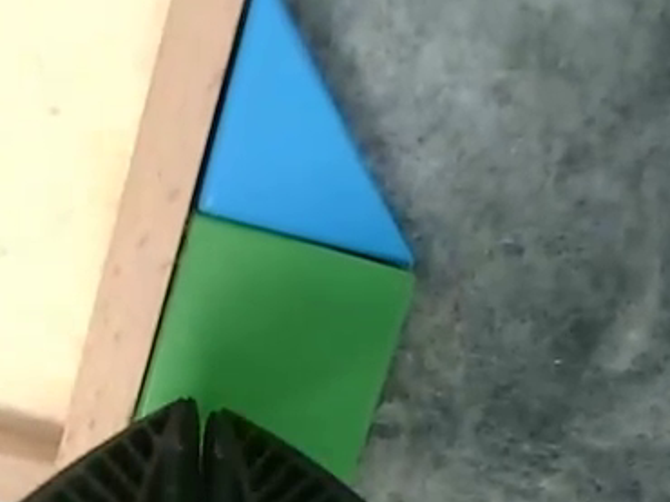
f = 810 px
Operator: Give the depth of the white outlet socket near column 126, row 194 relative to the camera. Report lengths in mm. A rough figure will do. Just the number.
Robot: not in this picture
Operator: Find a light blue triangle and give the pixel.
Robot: column 283, row 140
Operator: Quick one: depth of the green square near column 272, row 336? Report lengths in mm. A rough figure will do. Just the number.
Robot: 124
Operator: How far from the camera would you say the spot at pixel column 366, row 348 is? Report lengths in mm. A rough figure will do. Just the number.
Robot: 126
